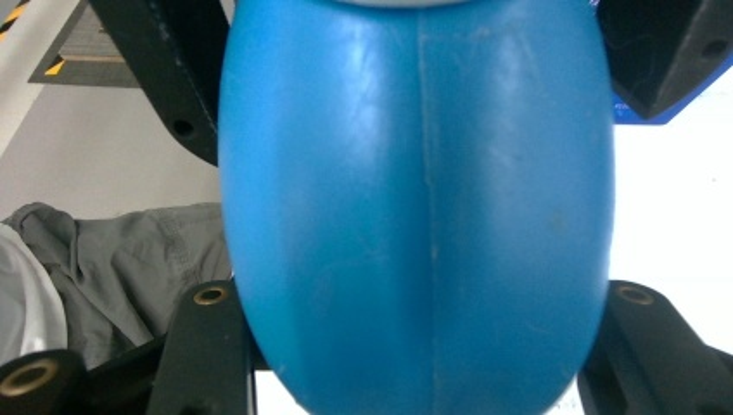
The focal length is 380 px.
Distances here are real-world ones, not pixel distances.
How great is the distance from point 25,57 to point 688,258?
1.969 meters

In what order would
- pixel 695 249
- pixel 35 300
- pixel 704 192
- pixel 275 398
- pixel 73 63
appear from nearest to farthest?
pixel 275 398
pixel 695 249
pixel 704 192
pixel 35 300
pixel 73 63

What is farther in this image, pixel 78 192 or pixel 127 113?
pixel 127 113

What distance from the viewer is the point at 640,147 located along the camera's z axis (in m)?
0.341

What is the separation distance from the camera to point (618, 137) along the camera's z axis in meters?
0.347

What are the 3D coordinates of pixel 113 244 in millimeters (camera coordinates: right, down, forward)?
(-275, 41, 406)

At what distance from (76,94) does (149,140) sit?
0.383m

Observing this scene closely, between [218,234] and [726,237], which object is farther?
[218,234]

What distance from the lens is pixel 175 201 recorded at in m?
1.091

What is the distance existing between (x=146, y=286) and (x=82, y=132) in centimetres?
111.4

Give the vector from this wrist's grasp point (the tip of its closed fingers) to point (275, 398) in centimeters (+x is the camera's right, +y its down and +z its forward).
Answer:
(-7.5, 13.5, 16.4)

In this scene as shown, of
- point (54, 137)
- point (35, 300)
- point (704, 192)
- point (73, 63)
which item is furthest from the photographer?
point (73, 63)

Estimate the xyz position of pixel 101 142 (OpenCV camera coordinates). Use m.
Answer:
(-0.849, -0.207, 1.196)

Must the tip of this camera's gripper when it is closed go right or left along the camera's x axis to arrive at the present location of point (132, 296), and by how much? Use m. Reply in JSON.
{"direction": "left", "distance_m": 0.262}

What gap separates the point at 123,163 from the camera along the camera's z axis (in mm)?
1157

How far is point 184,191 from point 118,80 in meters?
0.555

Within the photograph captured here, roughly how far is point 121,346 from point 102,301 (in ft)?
0.196

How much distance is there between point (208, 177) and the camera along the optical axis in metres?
1.111

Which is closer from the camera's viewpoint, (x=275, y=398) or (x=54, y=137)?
(x=275, y=398)

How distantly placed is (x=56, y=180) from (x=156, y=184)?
0.332m

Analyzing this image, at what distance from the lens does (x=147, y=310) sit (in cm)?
41.6

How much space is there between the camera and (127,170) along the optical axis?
1146 mm

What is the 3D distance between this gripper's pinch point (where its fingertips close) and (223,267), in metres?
0.383

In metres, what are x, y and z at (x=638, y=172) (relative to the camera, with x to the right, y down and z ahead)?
(0.242, -0.031, 0.331)

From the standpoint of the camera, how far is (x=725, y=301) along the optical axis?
0.919 feet

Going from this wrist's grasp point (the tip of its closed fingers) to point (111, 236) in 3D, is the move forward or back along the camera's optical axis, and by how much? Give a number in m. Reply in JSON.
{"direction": "forward", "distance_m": 0.300}

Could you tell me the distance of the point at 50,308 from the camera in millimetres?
392
